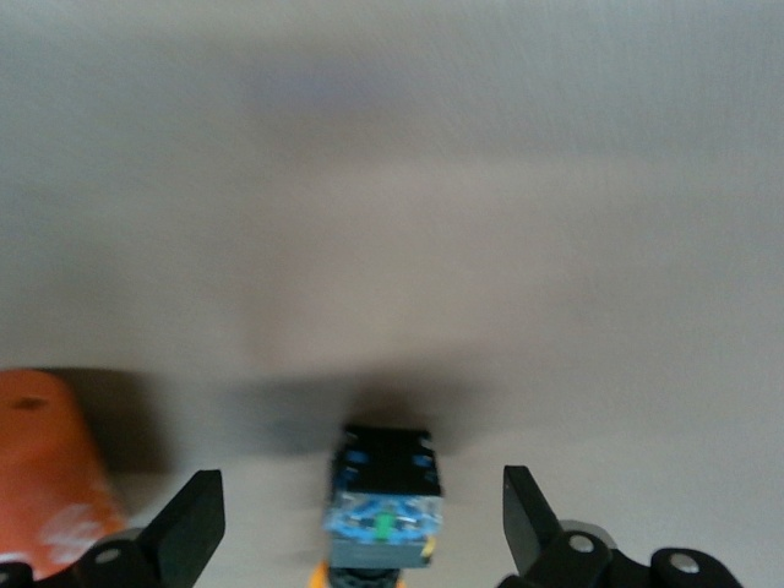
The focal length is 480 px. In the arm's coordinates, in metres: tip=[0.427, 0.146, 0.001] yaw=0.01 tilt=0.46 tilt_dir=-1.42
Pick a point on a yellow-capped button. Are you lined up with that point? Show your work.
Yellow-capped button: pixel (382, 496)
Going straight down, the gripper lands at: (366, 478)
Gap right in the picture ≈ 0.005 m
Gap up in the picture ≈ 0.011 m (measured in the arm's xy plane; from this camera angle, the point appears below the landing spot)
Picture right, in the arm's axes = (cos(yaw), sin(yaw)) = (cos(0.01), sin(0.01)) = (1.000, 0.010)
Picture up, in the arm's axes = (-sin(yaw), cos(yaw)) = (-0.010, 1.000)
Move = gap right × picture right + gap up × picture up = 0.005 × (1.000, 0.010) + 0.011 × (-0.010, 1.000) = (0.005, 0.011) m
Goal = tip + move = (0.427, 0.146) + (0.005, 0.011) = (0.432, 0.157) m
Length of the move = √(0.005² + 0.011²) = 0.012 m
Lined up (within 0.02 m)? 0.012 < 0.02, so yes
